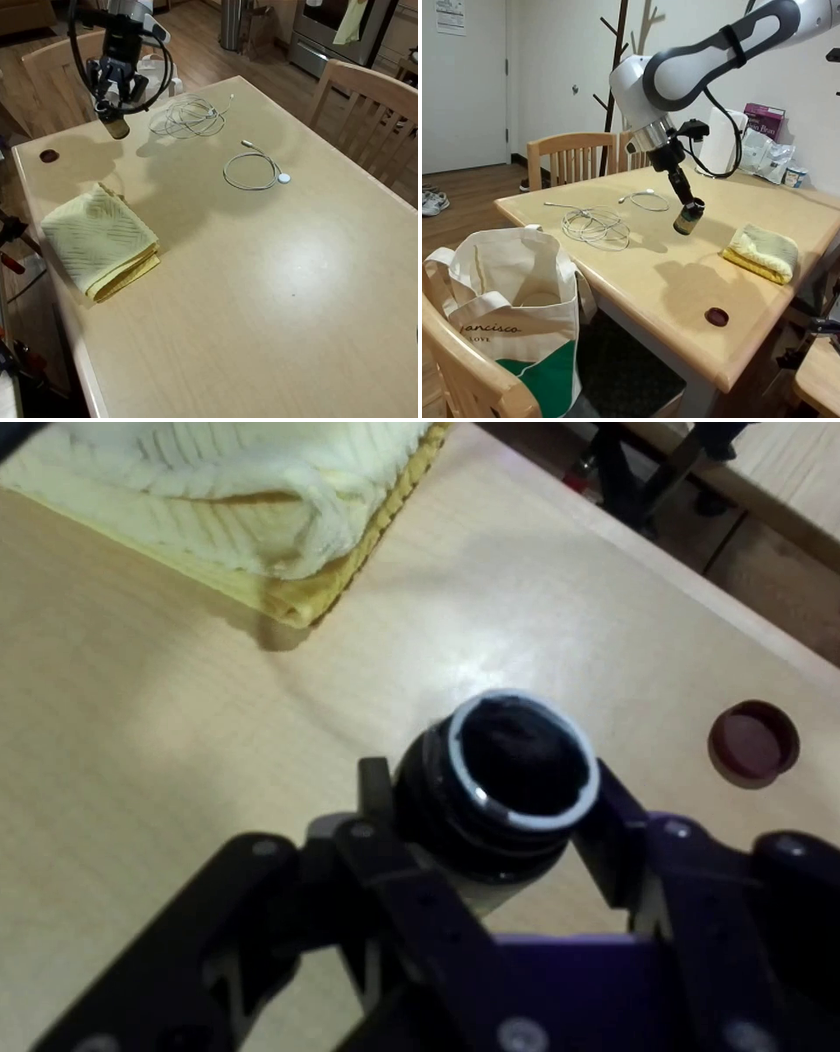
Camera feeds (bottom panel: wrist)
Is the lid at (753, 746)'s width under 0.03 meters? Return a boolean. False
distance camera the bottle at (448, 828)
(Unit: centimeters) The depth is 14.4 centimeters.
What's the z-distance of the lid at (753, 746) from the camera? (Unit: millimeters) Close to 330 millimeters.
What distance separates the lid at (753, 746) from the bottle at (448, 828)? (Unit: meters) 0.259 meters or so.
